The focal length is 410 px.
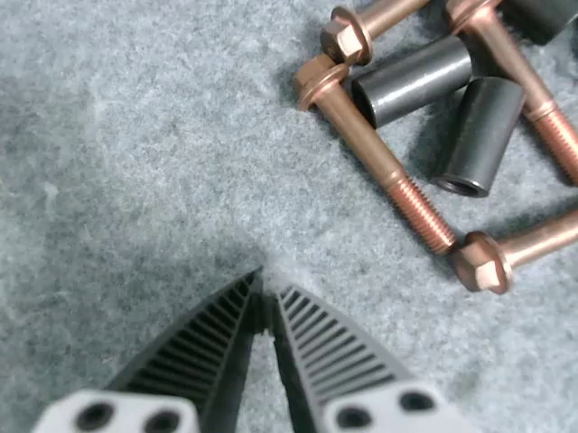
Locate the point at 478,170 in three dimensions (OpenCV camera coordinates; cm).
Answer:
(5.6, -1.4, 12.2)

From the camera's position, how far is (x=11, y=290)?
0.144 meters

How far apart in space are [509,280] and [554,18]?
83 mm

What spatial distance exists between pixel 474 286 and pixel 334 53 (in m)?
0.085

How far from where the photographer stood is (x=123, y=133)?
0.478 feet

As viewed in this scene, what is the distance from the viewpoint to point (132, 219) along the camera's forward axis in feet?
0.468

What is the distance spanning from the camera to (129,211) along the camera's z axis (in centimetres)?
14.3

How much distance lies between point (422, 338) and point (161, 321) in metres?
0.087

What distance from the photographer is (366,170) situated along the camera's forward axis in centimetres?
13.8

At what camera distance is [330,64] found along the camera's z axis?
0.131 meters

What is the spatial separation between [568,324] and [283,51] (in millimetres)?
130

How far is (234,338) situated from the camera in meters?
0.099

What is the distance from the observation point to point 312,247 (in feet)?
0.451

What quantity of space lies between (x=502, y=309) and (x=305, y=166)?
0.260ft

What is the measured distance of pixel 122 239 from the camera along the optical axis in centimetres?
14.2

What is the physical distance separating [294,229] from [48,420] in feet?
0.286

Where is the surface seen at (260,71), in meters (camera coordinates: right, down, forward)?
(-0.010, -0.051, 0.144)

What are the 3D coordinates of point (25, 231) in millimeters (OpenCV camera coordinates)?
(-94, 5, 145)
